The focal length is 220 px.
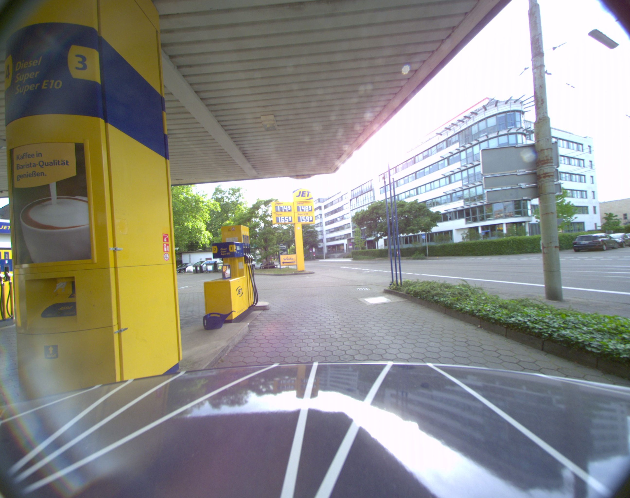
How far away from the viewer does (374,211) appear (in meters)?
33.8

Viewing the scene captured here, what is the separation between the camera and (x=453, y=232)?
37247mm

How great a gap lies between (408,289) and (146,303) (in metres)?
7.33

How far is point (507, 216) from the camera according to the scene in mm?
31221

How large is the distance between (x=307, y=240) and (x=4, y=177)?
61959 mm

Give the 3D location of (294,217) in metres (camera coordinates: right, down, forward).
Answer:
(-2.05, -3.14, 20.78)

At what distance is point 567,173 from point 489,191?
5580cm

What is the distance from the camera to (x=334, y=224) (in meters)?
77.0

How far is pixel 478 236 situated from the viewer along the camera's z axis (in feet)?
102

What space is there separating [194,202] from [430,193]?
136 feet

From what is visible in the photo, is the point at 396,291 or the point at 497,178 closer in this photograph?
the point at 497,178

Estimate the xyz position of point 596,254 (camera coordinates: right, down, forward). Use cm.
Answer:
(2317, 27, 1832)

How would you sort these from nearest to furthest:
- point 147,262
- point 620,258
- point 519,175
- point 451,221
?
point 147,262 → point 519,175 → point 620,258 → point 451,221

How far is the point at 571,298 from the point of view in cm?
694

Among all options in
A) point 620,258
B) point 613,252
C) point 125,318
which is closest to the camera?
point 125,318

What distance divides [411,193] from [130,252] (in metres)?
49.2

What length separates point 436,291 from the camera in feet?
20.4

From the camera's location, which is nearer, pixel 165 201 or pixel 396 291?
pixel 165 201

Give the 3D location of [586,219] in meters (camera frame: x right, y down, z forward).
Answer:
(53.12, -6.31, 43.55)

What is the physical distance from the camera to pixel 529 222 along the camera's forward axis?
118ft

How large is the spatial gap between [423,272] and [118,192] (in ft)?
55.2

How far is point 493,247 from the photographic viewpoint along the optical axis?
2493 centimetres
